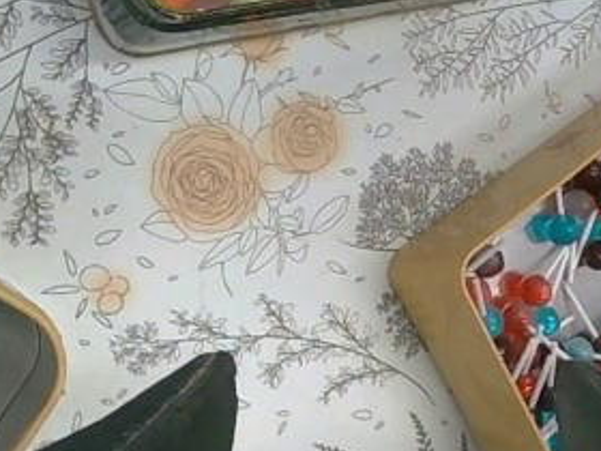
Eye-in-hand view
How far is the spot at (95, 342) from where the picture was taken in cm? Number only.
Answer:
28.9
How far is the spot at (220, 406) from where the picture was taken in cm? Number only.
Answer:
13.9
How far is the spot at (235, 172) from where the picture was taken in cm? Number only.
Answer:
30.8
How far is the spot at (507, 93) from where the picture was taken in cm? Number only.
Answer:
35.6
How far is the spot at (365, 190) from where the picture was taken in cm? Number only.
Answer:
33.0
